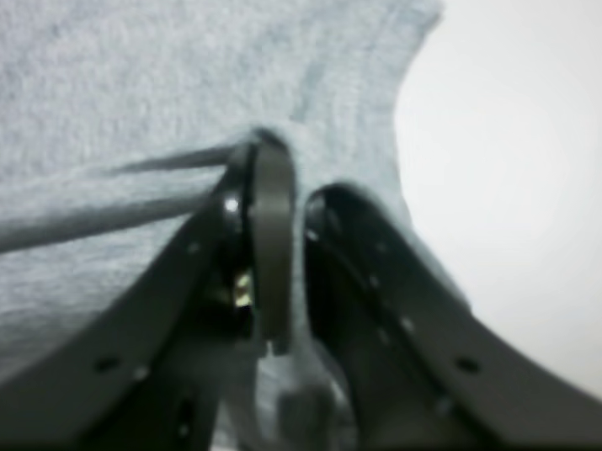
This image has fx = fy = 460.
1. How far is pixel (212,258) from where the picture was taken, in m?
0.09 meters
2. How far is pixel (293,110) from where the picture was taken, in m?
0.19 meters
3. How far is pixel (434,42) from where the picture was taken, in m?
0.22 meters
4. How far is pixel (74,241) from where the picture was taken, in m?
0.19 meters
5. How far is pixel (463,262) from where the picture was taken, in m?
0.20 meters
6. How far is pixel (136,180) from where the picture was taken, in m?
0.19 meters
